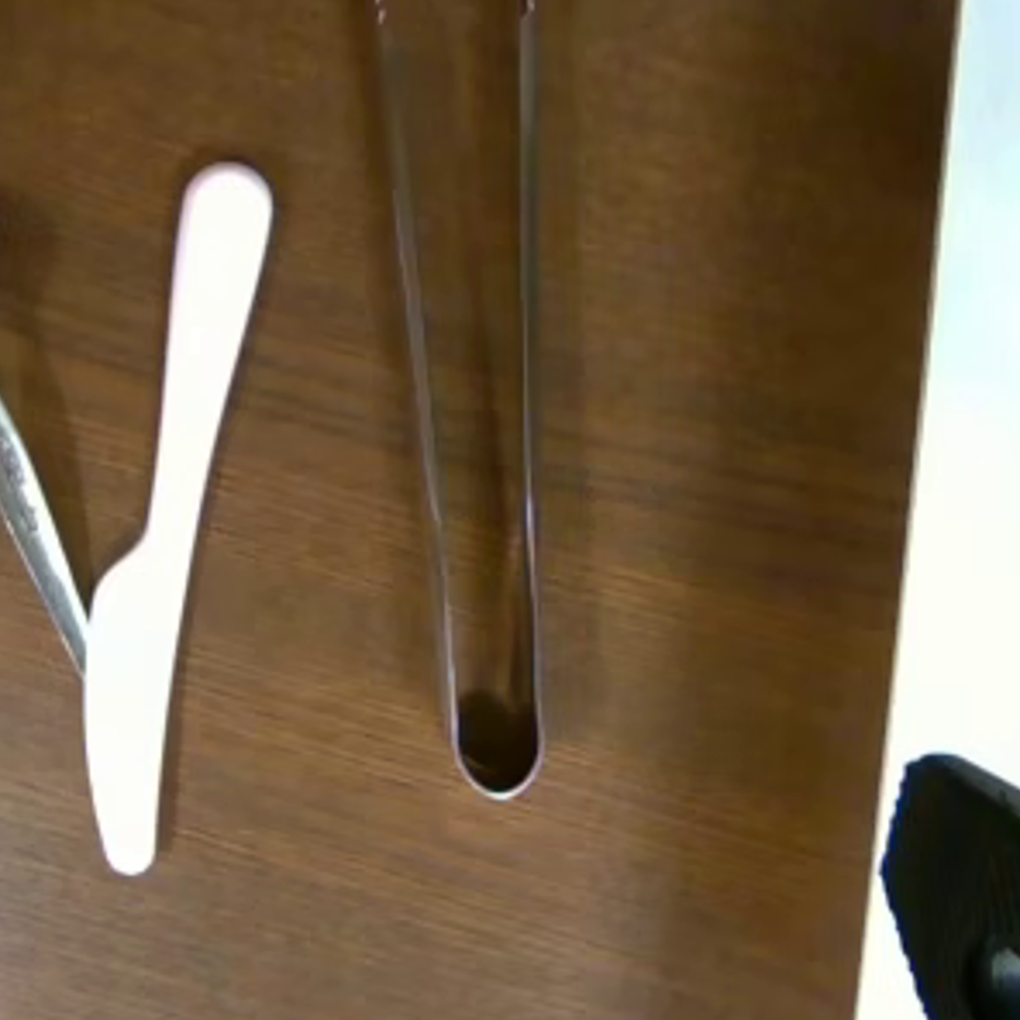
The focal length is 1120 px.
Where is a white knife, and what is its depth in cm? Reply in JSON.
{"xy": [139, 597], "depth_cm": 27.7}
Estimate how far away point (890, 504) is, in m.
0.266
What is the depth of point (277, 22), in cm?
28.1
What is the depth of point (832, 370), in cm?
26.8
